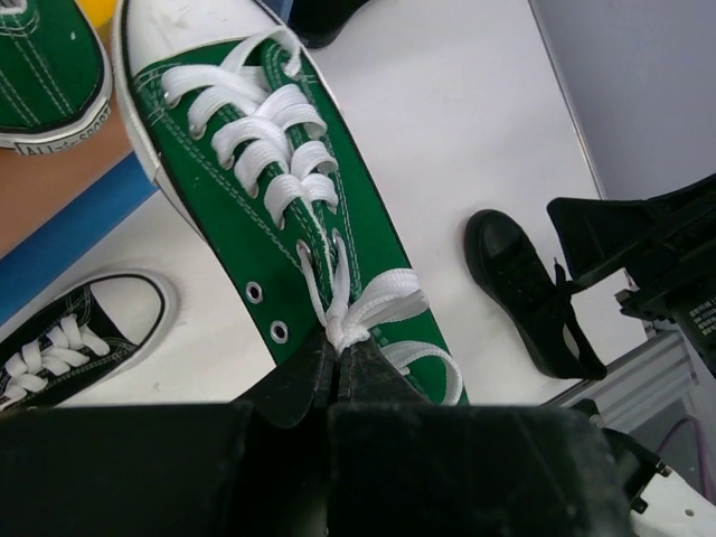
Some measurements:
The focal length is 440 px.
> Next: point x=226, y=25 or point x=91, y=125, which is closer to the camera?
Point x=226, y=25
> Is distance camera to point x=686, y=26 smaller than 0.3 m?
No
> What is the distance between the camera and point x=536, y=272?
About 0.537 m
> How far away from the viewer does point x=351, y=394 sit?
About 0.080 m
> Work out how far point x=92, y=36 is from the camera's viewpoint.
About 0.162 m
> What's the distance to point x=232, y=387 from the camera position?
About 0.458 m
